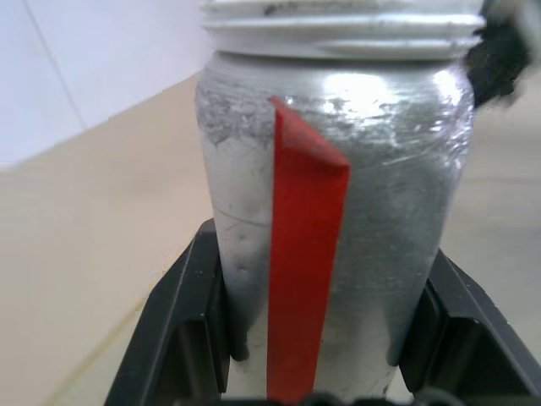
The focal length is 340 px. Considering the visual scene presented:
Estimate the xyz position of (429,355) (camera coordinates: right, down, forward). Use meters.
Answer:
(0.031, 0.029, 0.064)

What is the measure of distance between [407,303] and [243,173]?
3.8cm

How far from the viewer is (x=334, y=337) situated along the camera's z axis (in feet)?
0.201

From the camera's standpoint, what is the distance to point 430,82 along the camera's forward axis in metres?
0.053

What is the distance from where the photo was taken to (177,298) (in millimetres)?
61

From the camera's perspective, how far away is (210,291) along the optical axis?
0.202 feet

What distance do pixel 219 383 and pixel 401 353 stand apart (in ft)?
0.129

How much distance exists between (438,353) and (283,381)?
0.031 metres

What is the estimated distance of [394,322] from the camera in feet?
0.205

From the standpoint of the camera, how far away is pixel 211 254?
7.0 cm

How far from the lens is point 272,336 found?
62 mm

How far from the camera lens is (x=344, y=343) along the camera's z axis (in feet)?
0.204

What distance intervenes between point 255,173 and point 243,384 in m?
0.052

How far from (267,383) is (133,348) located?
30 mm

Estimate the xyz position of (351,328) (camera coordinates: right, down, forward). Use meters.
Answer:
(0.015, 0.023, 0.060)

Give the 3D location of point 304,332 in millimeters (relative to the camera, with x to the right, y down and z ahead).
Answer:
(6, 24, 61)

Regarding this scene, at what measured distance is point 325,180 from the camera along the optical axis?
5.3 cm

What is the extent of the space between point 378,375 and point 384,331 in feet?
0.049
